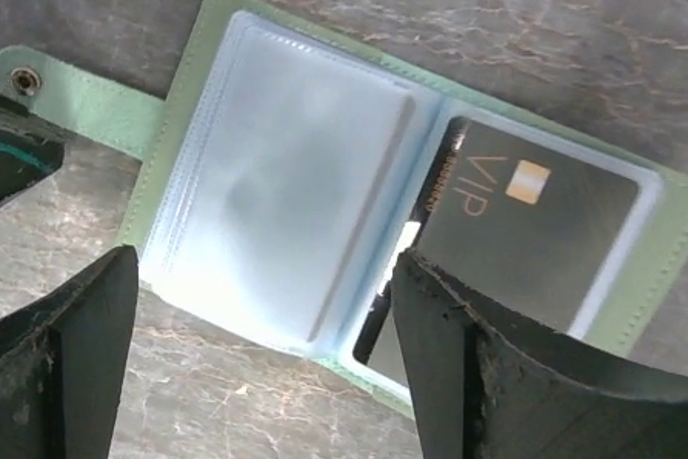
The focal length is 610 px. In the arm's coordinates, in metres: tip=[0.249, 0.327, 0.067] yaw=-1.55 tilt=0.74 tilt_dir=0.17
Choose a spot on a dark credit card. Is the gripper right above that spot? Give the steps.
Dark credit card: at (525, 219)
Going straight down, the gripper lands at: (281, 224)
Gap right in the picture ≈ 0.075 m
Gap up in the picture ≈ 0.003 m
Picture right, in the arm's axes = (cos(yaw), sin(yaw)) = (cos(-1.55), sin(-1.55)) = (0.021, -1.000)
Picture up, in the arm's axes = (-sin(yaw), cos(yaw)) = (1.000, 0.021)
Move = gap right * picture right + gap up * picture up = 0.075 * (0.021, -1.000) + 0.003 * (1.000, 0.021) = (0.005, -0.075) m
Target = tip + move = (0.249, 0.327) + (0.005, -0.075) = (0.254, 0.252) m
Distance to move = sqrt(0.005^2 + (-0.075)^2) = 0.075 m
Lined up (within 0.02 m)? 0.075 >= 0.02, so no
